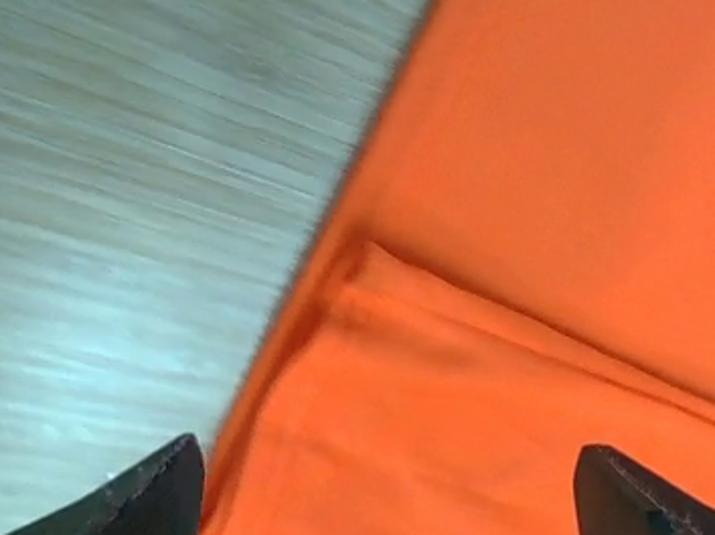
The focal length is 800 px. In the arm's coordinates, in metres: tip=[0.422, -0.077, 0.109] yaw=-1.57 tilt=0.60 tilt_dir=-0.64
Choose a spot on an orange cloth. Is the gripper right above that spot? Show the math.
Orange cloth: at (701, 193)
Going straight down, the gripper lands at: (268, 294)
Offset right in the image ≈ 0.156 m
Offset up in the image ≈ 0.019 m
Image right, in the arm's axes = (cos(yaw), sin(yaw)) = (cos(-1.57), sin(-1.57)) = (0.001, -1.000)
Image up, in the arm's axes = (-sin(yaw), cos(yaw)) = (1.000, 0.001)
Move = offset right × image right + offset up × image up = 0.156 × (0.001, -1.000) + 0.019 × (1.000, 0.001) = (0.019, -0.156) m
Target = tip + move = (0.422, -0.077) + (0.019, -0.156) = (0.441, -0.233) m
Length of the move = √(0.019² + (-0.156)²) = 0.157 m
Lined up (within 0.02 m)? 0.157 ≥ 0.02, so no
